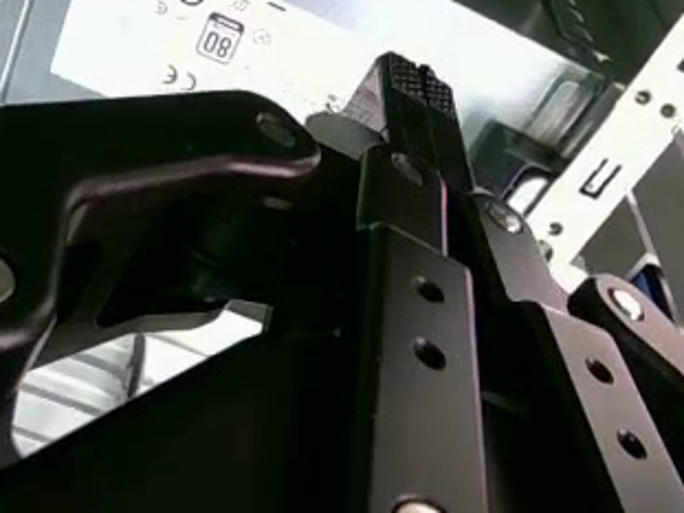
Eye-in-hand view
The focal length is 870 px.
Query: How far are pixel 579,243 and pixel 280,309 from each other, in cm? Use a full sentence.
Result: A string stretched from pixel 579,243 to pixel 280,309 would measure 12.7 cm.
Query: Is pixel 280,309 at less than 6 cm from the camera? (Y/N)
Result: N.
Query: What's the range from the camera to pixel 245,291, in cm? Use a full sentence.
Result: Measured from the camera, pixel 245,291 is 11.3 cm away.
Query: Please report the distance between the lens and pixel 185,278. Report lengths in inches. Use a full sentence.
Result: Pixel 185,278 has a depth from the camera of 4.2 in.
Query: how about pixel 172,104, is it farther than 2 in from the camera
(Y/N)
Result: Y.
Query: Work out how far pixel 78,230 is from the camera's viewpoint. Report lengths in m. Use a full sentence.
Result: Along the camera's viewing axis, pixel 78,230 is 0.089 m out.
